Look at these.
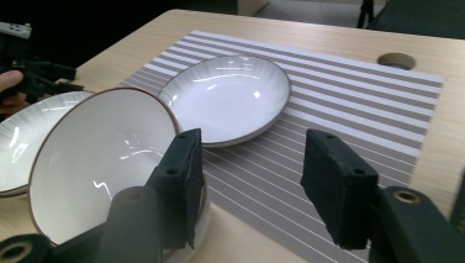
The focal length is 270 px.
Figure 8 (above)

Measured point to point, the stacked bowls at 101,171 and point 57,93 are 28.8cm apart.
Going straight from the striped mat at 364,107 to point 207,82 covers 22.2cm.
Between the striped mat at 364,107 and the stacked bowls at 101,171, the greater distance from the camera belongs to the striped mat.
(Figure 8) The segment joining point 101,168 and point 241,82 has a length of 24.3cm.
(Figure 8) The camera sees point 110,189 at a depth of 21.5cm.
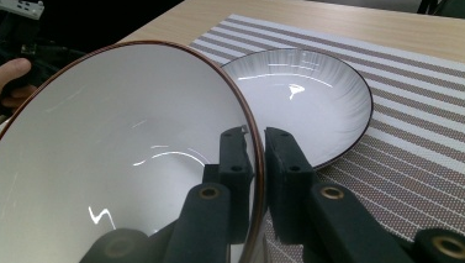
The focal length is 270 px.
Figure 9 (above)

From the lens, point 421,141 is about 24.3cm away.
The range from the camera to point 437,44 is 32.8cm.
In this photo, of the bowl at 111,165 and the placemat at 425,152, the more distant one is the placemat.
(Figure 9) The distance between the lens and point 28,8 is 32.8cm.
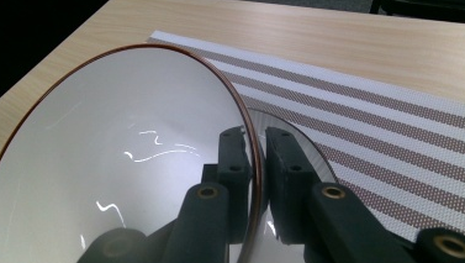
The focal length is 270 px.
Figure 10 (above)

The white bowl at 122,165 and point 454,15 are 79.3cm apart.
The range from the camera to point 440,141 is 20.4cm.
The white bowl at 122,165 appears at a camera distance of 18.3cm.
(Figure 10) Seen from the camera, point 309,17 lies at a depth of 31.9cm.
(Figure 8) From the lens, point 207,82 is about 41.3cm away.
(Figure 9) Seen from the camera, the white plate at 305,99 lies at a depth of 29.7cm.
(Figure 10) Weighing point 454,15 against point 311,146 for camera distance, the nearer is point 311,146.
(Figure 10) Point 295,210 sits 7.7cm from the camera.
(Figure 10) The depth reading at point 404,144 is 20.9cm.
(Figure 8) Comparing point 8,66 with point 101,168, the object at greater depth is point 8,66.
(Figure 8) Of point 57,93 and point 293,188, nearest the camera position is point 293,188.
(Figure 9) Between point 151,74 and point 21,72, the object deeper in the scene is point 21,72.
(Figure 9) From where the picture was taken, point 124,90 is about 17.6cm away.
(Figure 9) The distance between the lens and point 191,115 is 17.2cm.
